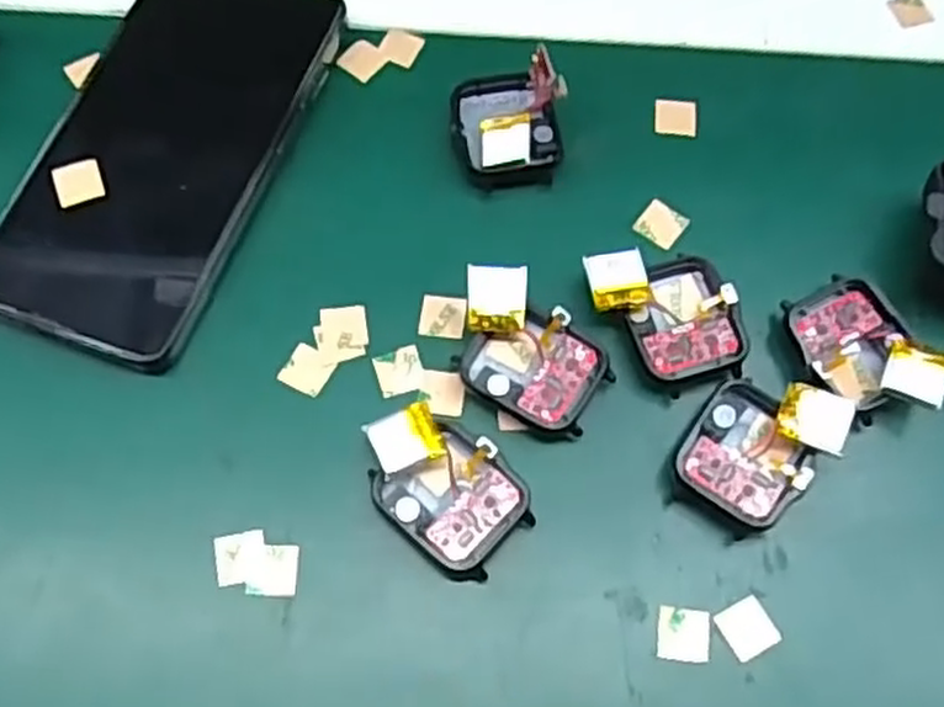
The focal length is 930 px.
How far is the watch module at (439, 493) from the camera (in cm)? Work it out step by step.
Endpoints: (369, 423), (501, 543)
True span ≈ 5.6 cm
Apparent span = √((501 - 369)² + (543 - 423)²) = 178 px
Depth = focal length · true span / apparent span = 930 · 5.6 / 178 = 29.3 cm
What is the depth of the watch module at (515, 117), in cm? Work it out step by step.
Endpoints: (539, 43), (539, 184)
True span ≈ 5.2 cm
Apparent span = 184 - 43 = 141 px
Depth = focal length · true span / apparent span = 930 · 5.2 / 141 = 34.3 cm
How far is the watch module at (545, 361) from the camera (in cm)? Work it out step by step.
Endpoints: (467, 267), (589, 401)
True span ≈ 6.0 cm
Apparent span = √((589 - 467)² + (401 - 267)²) = 181 px
Depth = focal length · true span / apparent span = 930 · 6.0 / 181 = 30.8 cm
